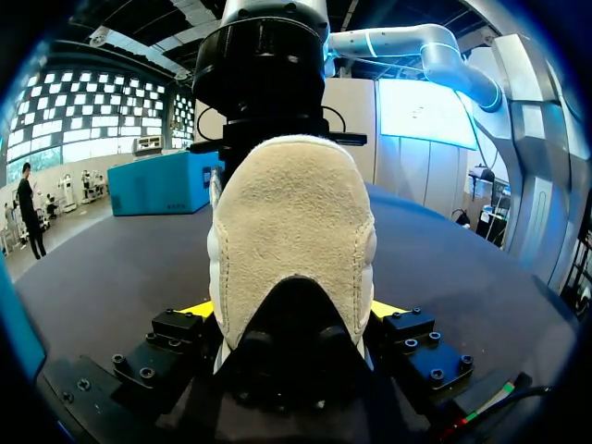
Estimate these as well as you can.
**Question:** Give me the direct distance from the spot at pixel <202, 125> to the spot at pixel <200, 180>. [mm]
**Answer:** ~2520 millimeters

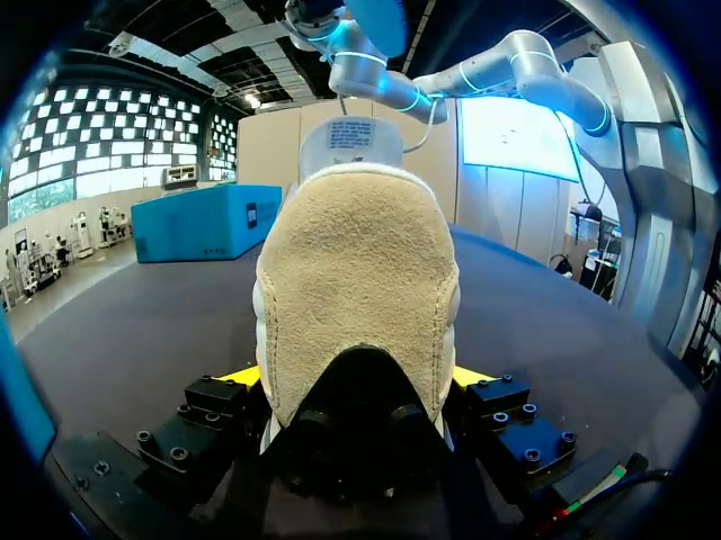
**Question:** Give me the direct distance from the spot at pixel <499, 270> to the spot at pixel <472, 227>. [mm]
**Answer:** ~1999 millimeters

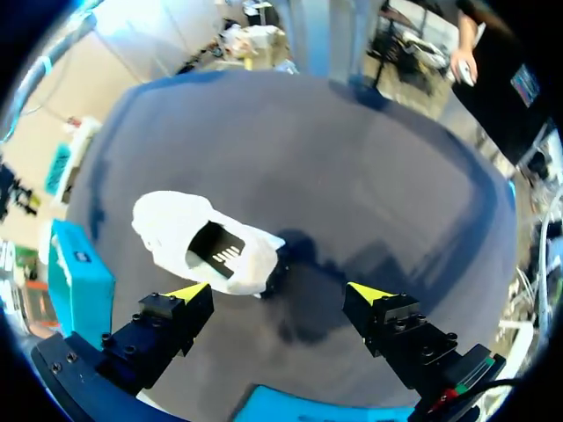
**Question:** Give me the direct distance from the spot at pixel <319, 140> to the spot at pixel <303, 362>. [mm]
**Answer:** ~380 millimeters

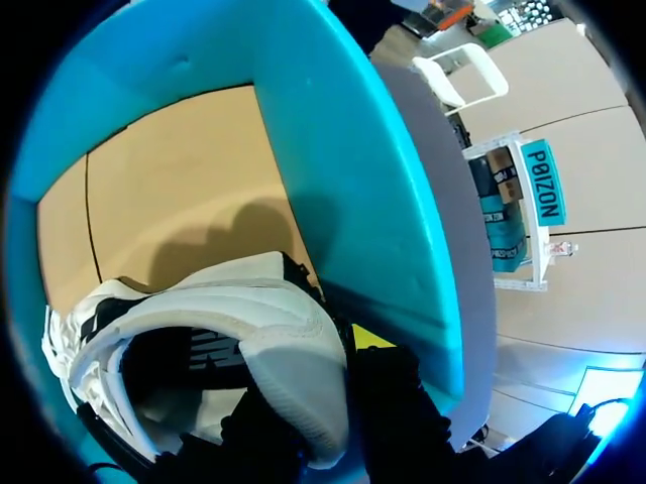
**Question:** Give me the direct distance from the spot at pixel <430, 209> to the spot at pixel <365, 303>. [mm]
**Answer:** ~75 millimeters

